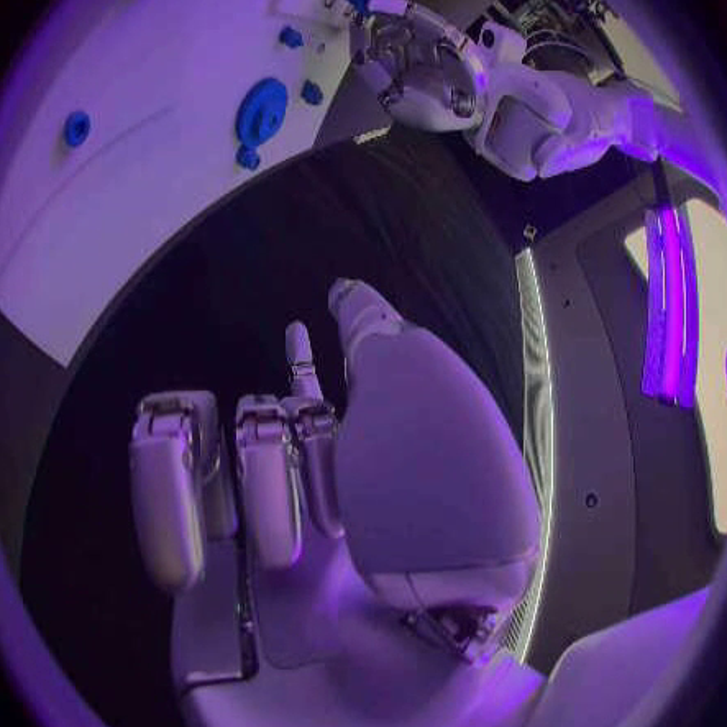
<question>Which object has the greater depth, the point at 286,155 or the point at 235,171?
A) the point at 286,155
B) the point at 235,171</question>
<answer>A)</answer>
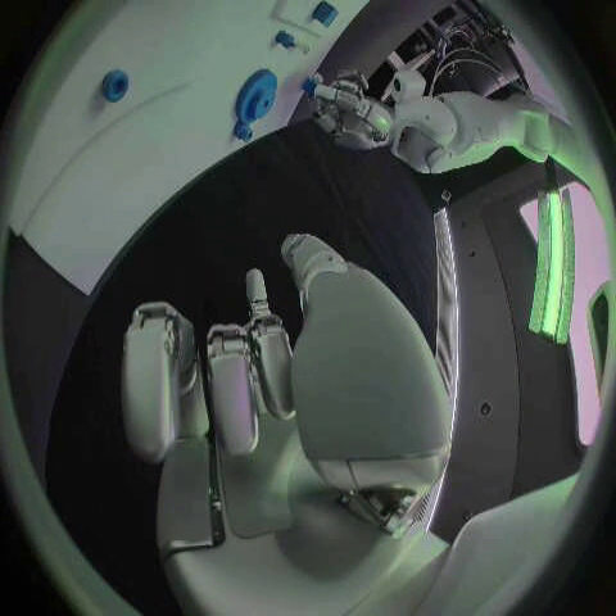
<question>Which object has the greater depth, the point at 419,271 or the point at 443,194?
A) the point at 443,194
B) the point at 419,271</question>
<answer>A)</answer>
